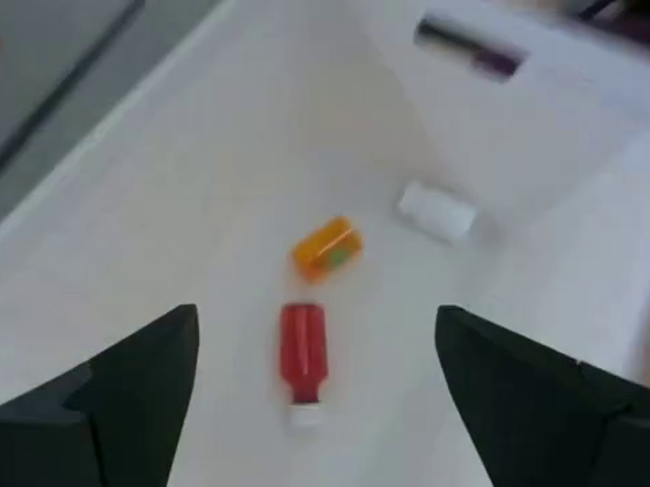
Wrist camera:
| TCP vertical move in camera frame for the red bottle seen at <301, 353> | down |
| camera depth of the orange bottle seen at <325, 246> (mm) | 434 |
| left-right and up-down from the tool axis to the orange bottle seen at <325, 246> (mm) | right: 35 / down: 92 |
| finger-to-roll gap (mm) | 392 |
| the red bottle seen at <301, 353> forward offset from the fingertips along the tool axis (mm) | 246 |
